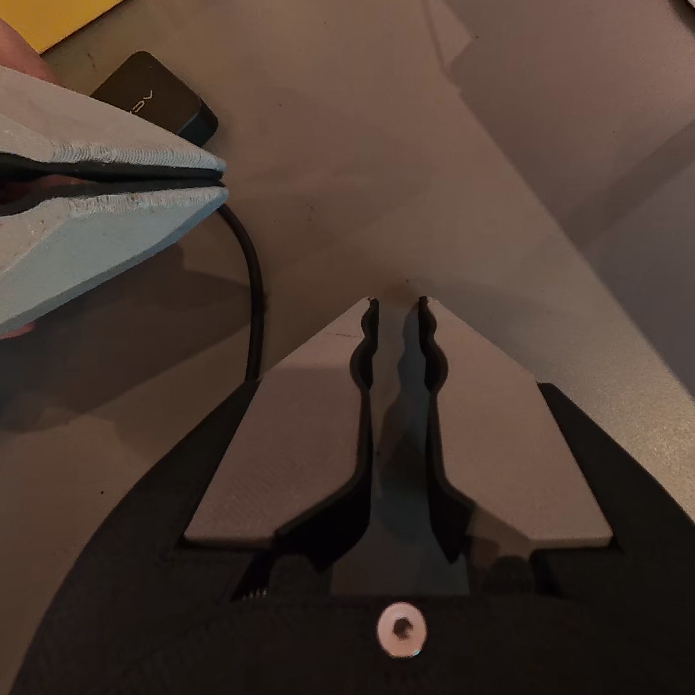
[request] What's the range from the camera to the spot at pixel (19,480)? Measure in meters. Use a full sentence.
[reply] The z-distance from the camera to the spot at pixel (19,480) is 0.194 m.
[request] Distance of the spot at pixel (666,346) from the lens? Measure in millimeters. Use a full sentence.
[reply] Measured from the camera, the spot at pixel (666,346) is 122 mm away.
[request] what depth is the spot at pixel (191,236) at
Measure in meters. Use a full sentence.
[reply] Along the camera's viewing axis, the spot at pixel (191,236) is 0.197 m out.
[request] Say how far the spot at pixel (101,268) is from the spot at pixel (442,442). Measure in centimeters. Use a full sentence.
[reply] The 3D distance between the spot at pixel (101,268) and the spot at pixel (442,442) comes to 7.7 cm.
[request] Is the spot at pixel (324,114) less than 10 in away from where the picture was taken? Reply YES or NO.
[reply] YES
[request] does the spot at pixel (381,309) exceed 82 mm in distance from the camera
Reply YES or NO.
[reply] YES
